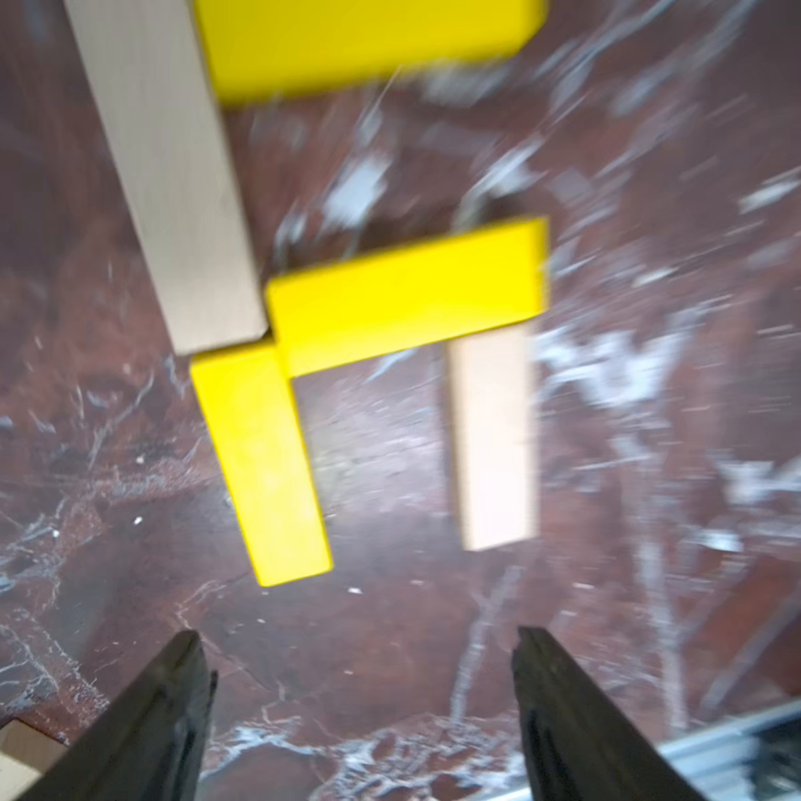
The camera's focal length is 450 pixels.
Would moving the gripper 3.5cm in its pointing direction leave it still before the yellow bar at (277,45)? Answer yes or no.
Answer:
Yes
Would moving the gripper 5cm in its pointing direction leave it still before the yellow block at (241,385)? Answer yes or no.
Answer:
Yes
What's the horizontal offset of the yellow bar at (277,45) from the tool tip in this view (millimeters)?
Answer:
23 to the left
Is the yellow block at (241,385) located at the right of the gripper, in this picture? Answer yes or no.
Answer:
No
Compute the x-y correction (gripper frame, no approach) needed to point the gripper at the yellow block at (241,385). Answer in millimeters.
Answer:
41 to the left, 23 up
